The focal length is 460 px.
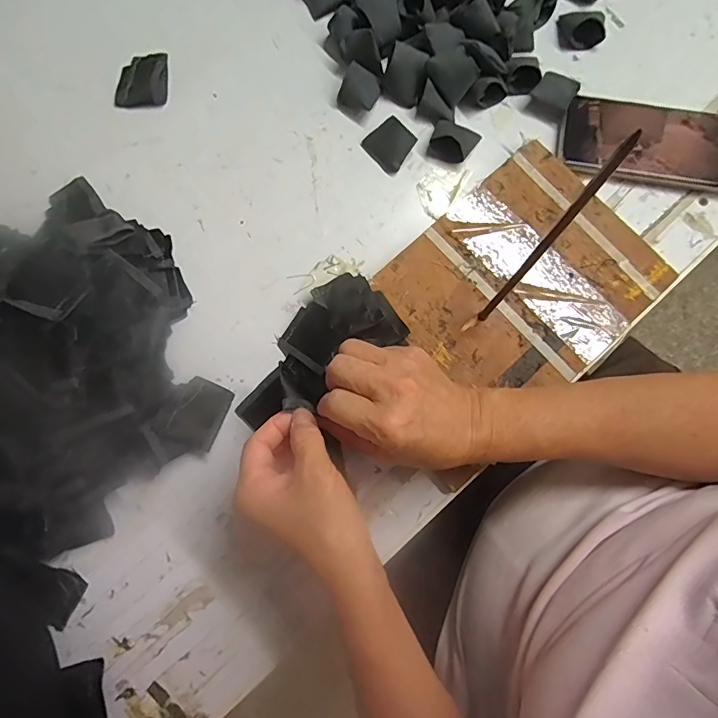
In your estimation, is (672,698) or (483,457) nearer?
(672,698)

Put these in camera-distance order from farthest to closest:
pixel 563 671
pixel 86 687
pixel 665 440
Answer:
pixel 86 687 → pixel 665 440 → pixel 563 671

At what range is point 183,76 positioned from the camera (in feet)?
1.452

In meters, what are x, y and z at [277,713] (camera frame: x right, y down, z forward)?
(-0.183, 0.797, 1.030)

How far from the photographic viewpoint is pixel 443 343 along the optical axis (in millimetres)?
387

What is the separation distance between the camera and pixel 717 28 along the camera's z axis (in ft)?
1.459

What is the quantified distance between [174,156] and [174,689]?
0.451 m

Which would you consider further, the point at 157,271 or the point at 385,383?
the point at 157,271

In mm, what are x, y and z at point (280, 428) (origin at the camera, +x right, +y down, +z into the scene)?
(-52, 46, 305)

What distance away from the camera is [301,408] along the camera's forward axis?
308 millimetres

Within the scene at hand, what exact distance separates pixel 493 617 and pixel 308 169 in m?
0.407

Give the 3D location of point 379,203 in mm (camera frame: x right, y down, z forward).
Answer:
(19, -143, 422)

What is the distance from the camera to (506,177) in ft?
1.351

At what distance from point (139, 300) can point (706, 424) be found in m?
0.403

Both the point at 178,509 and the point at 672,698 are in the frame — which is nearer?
the point at 672,698

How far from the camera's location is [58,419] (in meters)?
0.314

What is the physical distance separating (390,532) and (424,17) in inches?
17.76

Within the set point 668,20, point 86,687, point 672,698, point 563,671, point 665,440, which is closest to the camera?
point 672,698

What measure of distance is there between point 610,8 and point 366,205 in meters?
0.319

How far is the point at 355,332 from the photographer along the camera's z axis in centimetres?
37.5

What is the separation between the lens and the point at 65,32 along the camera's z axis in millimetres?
452

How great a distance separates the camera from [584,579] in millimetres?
288

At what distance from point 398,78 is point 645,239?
10.73 inches
